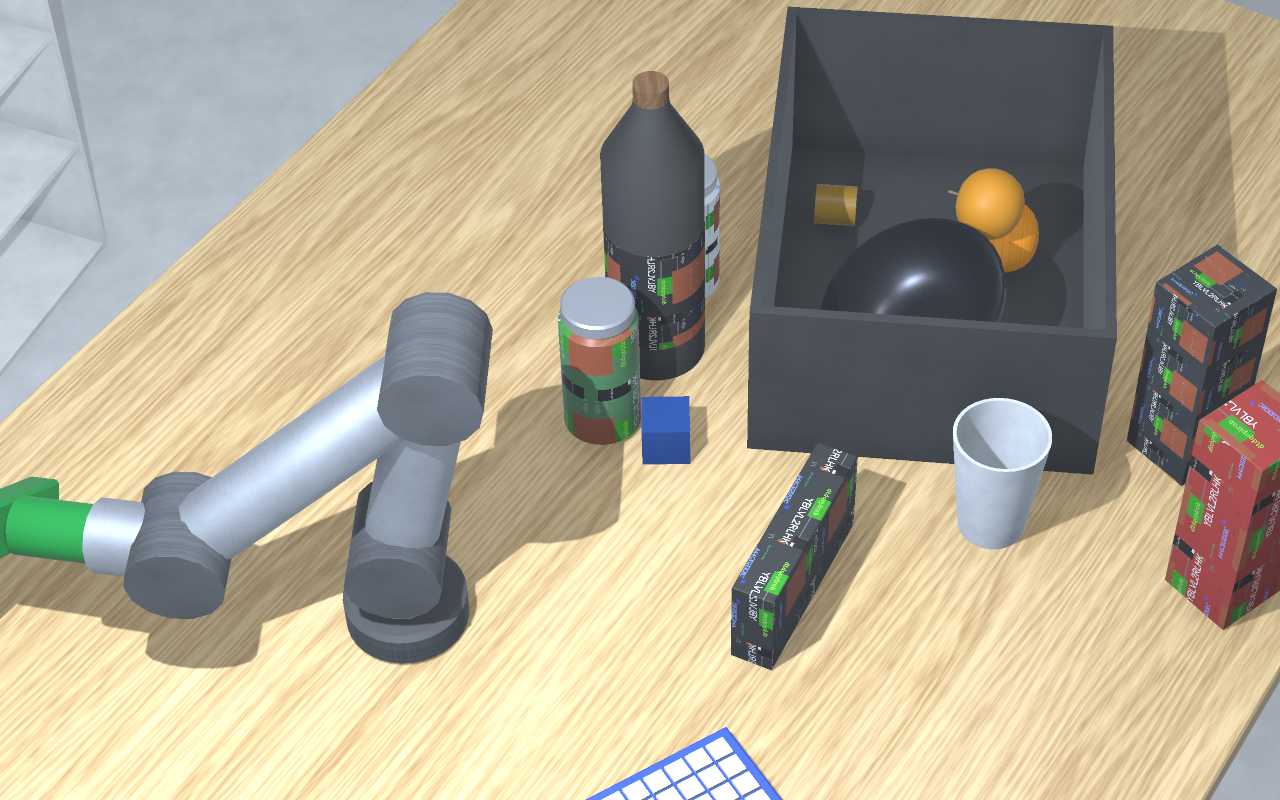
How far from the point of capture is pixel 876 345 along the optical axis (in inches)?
82.11

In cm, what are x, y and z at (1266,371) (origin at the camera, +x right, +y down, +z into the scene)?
(56.0, -2.5, 224.9)

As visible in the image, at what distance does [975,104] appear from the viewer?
239.0 centimetres

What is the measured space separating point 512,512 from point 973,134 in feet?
2.014

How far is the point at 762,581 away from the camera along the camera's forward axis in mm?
1987

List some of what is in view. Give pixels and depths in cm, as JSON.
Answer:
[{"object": "cylinder", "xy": [835, 204], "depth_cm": 235.7}, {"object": "box", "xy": [1231, 510], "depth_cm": 196.6}]

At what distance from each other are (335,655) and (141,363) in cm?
38.9

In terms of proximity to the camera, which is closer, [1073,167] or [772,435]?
[772,435]

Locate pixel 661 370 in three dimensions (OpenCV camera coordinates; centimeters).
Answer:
(1.9, -2.6, 224.7)

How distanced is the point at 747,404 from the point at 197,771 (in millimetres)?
587

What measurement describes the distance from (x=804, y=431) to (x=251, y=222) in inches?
23.51

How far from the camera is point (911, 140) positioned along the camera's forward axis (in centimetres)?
243.3

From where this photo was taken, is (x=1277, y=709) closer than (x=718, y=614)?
No

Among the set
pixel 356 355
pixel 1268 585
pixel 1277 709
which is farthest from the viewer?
pixel 1277 709

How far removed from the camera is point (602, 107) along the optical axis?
8.230ft

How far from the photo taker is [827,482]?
205.4 cm

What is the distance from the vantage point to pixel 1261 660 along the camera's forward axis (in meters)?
2.035

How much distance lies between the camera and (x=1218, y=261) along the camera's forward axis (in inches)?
81.30
